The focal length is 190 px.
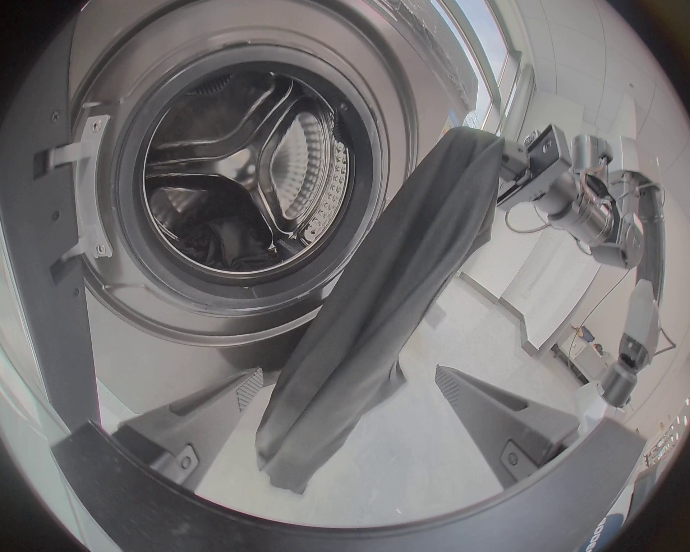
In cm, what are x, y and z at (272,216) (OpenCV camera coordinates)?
(-20.4, -16.4, 48.7)

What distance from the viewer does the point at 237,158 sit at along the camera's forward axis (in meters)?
0.34

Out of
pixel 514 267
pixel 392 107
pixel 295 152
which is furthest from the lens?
pixel 514 267

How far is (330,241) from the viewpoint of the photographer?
1.093ft

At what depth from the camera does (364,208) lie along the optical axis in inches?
10.94

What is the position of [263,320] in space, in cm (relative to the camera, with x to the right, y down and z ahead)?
(-13.8, 7.7, 29.3)

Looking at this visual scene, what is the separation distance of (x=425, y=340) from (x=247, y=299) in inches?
34.02

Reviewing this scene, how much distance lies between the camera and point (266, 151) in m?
0.36

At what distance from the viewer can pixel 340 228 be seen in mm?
321

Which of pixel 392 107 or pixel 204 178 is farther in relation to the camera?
pixel 204 178

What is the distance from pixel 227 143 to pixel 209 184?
0.324 feet

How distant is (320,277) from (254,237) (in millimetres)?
217

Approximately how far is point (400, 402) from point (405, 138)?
685 mm

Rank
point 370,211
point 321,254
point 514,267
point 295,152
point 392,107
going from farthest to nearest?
1. point 514,267
2. point 295,152
3. point 321,254
4. point 370,211
5. point 392,107

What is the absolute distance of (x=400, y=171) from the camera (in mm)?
272

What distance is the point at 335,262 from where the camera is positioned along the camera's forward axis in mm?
310

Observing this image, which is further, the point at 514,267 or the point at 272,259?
the point at 514,267

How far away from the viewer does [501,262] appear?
1.73 meters

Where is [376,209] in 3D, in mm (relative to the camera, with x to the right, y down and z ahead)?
(49, -106, 288)

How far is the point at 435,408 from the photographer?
527 mm

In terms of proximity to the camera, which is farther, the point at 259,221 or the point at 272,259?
the point at 259,221

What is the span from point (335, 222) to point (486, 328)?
155.8 centimetres

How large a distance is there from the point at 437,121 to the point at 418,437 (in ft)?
2.49
